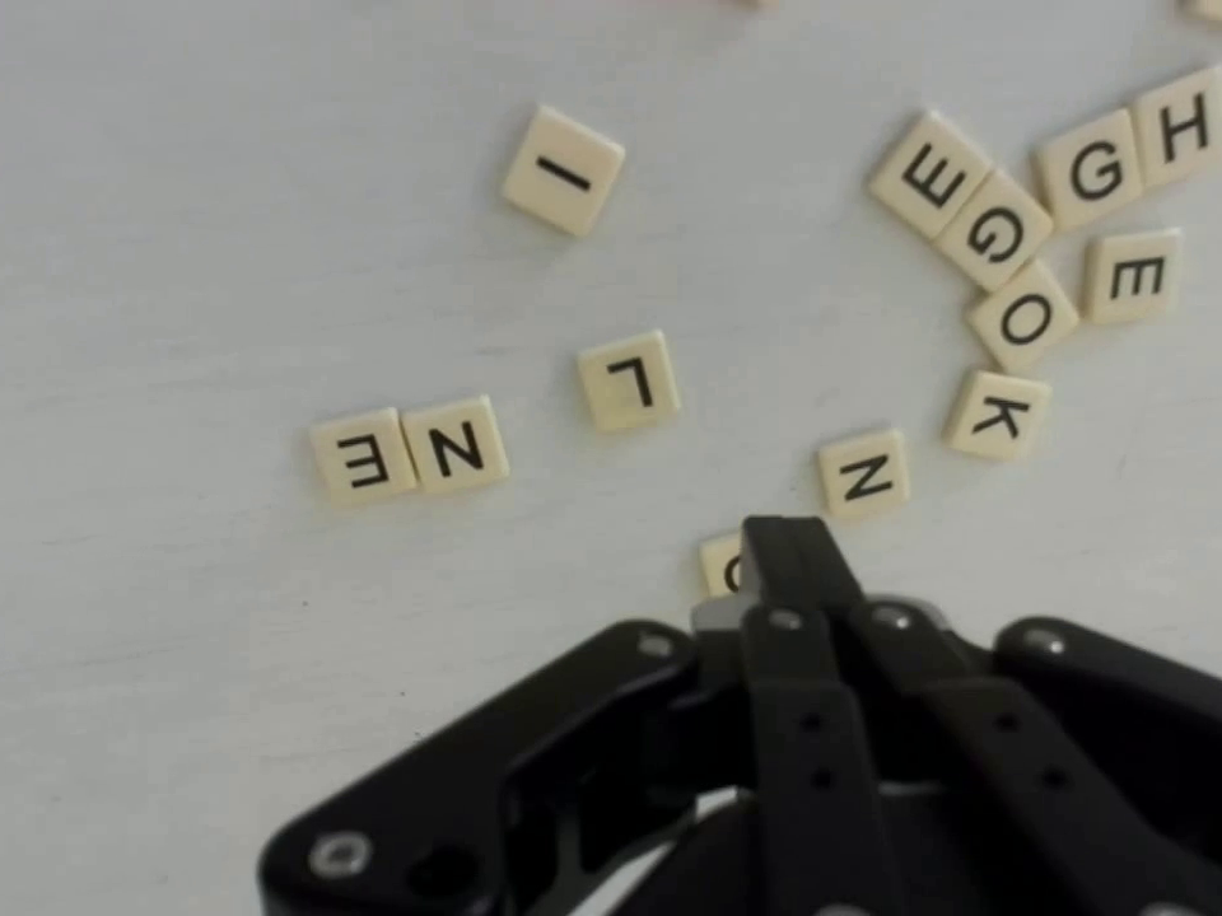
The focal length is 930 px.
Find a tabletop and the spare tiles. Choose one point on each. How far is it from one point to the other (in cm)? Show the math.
Tabletop: pixel (159, 711), depth: about 22.0 cm
Spare tiles: pixel (1026, 318), depth: about 20.0 cm
Gap across the image: about 21.5 cm
Depth gap = 22.0 - 20.0 = 2.0 cm
Straight-line distance = sqrt(gap across the image^2 + depth gap^2) = sqrt(21.5^2 + 2.0^2) = 21.6 cm
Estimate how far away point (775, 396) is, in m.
0.204
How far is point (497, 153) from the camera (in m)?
0.176
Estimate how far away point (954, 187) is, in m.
0.186
